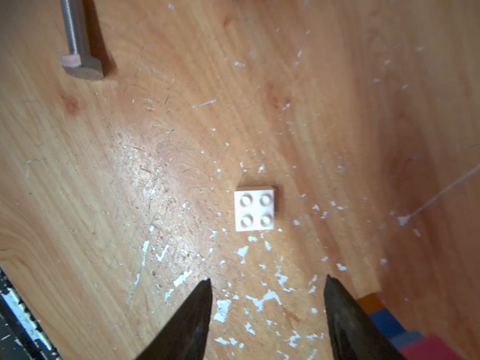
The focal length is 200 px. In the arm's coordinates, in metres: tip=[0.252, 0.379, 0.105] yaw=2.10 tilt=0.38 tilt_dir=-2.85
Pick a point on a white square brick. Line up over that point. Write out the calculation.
White square brick: pixel (253, 199)
Going straight down, the gripper lands at: (262, 232)
Offset right in the picture ≈ -0.007 m
Offset up in the picture ≈ 0.025 m
Picture right, in the arm's axes = (cos(yaw), sin(yaw)) = (cos(2.10), sin(2.10)) = (-0.505, 0.863)
Picture up, in the arm's axes = (-sin(yaw), cos(yaw)) = (-0.863, -0.505)
Move = offset right · picture right + offset up · picture up = -0.007 · (-0.505, 0.863) + 0.025 · (-0.863, -0.505) = (-0.018, -0.019) m
New position = tip + move = (0.252, 0.379) + (-0.018, -0.019) = (0.234, 0.360) m
Distance to move = √((-0.018)² + (-0.019)²) = 0.026 m
Already lined up (within 0.02 m)? 0.026 ≥ 0.02, so no
